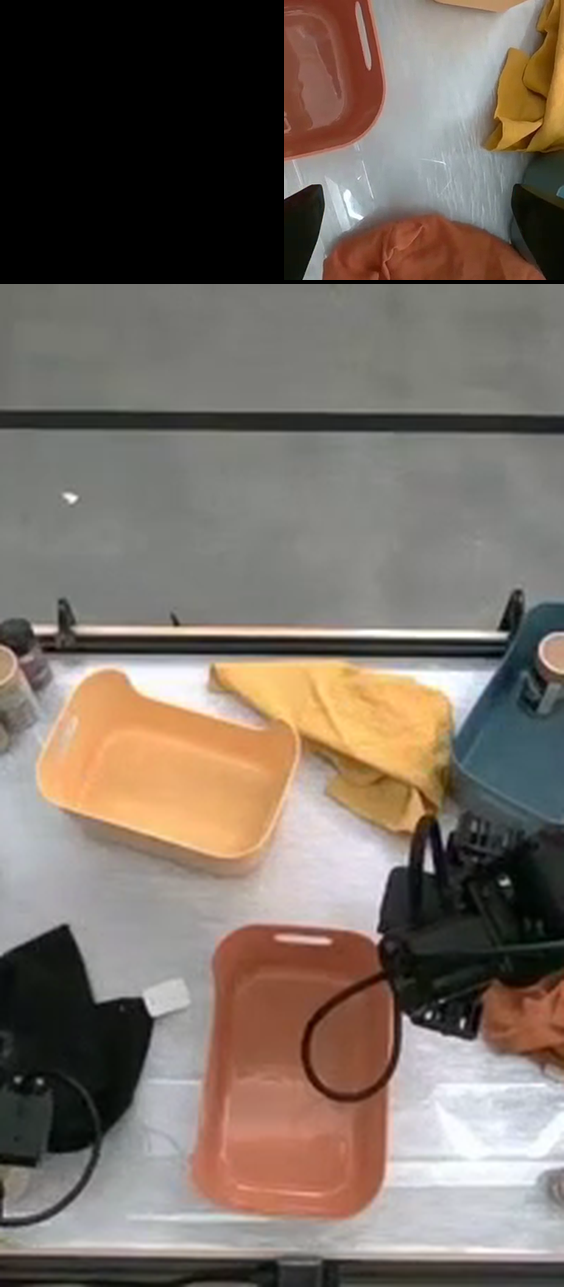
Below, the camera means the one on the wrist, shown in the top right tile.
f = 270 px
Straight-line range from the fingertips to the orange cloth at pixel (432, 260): 25.4 cm.
